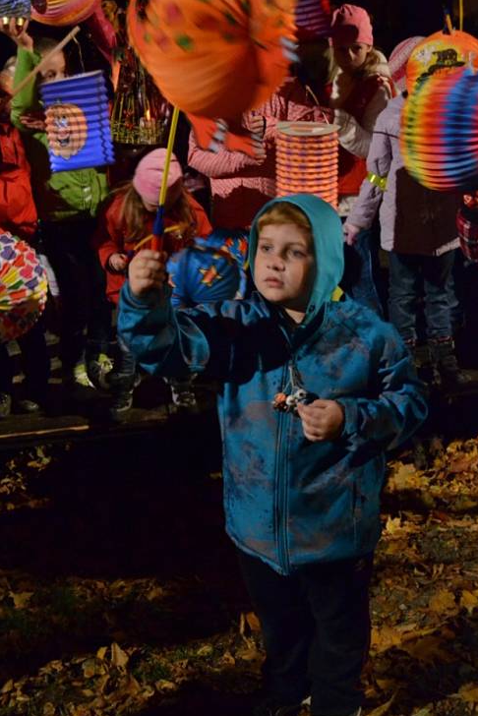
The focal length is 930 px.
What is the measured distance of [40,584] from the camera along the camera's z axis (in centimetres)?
474

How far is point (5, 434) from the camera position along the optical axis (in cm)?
513

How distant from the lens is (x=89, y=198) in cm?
545

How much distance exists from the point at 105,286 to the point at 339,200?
1.52m

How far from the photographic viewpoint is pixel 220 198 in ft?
18.1

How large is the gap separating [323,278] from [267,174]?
8.60ft

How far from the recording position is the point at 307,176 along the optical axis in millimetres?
4756

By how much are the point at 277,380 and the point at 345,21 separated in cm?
304

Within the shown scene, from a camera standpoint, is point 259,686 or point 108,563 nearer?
point 259,686

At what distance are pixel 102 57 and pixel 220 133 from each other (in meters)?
1.62

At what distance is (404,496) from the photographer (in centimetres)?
568

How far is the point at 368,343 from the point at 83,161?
2428mm

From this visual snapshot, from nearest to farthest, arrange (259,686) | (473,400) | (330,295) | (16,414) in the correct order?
(330,295) → (259,686) → (16,414) → (473,400)

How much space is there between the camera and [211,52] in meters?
3.12

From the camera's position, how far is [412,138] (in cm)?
468

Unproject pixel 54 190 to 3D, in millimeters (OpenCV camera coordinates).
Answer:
(-1076, -978, 5425)

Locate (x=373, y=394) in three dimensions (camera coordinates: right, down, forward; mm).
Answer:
(438, 120, 3055)

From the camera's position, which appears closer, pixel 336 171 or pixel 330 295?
pixel 330 295

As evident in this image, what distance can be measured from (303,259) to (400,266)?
2940 mm

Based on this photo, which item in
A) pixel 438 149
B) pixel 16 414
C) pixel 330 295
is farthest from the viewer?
pixel 16 414

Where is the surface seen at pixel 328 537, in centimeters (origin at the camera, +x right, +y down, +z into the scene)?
(29, 58, 301)

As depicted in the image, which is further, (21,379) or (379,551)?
(21,379)

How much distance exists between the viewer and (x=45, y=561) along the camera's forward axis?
4.97 m
